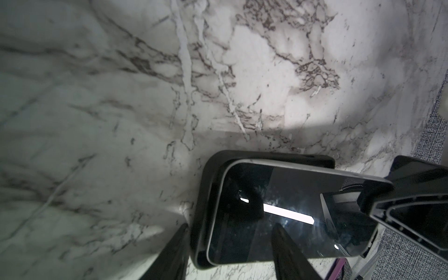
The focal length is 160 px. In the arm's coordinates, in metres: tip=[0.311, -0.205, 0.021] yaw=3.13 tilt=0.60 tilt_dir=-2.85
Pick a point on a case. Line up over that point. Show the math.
Case: at (201, 206)
Going straight down, the gripper lands at: (228, 234)
Offset right in the picture ≈ -0.012 m
Offset up in the picture ≈ 0.018 m
Picture right, in the arm's axes = (cos(yaw), sin(yaw)) = (cos(3.13), sin(3.13)) = (-1.000, 0.012)
Picture up, in the arm's axes = (-sin(yaw), cos(yaw)) = (-0.012, -1.000)
Move = offset right × picture right + offset up × picture up = -0.012 × (-1.000, 0.012) + 0.018 × (-0.012, -1.000) = (0.012, -0.018) m
Goal = tip + move = (0.311, -0.205) + (0.012, -0.018) = (0.323, -0.223) m
Length of the move = √(0.012² + (-0.018)²) = 0.022 m
Lined up before the move (within 0.02 m)? 0.022 ≥ 0.02, so no
